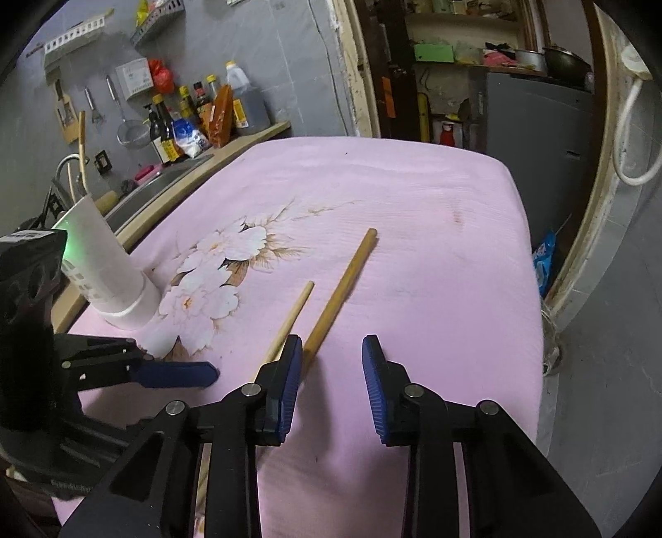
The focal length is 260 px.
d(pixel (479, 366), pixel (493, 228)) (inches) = 4.9
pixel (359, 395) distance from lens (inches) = 4.7
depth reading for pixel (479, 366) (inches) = 4.4
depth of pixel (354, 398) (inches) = 4.7
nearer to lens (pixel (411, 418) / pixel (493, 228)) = pixel (411, 418)
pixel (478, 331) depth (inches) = 4.9
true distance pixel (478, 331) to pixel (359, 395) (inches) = 3.0
